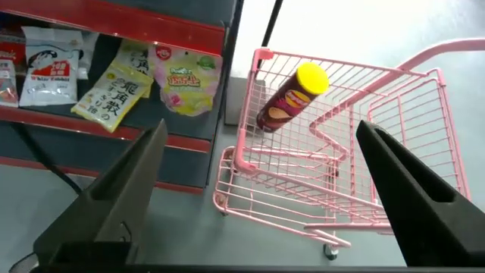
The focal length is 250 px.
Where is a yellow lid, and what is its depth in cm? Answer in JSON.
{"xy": [312, 76], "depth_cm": 46.5}
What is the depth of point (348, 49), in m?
1.708
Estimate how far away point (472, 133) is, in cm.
162.1
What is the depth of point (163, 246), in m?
1.044
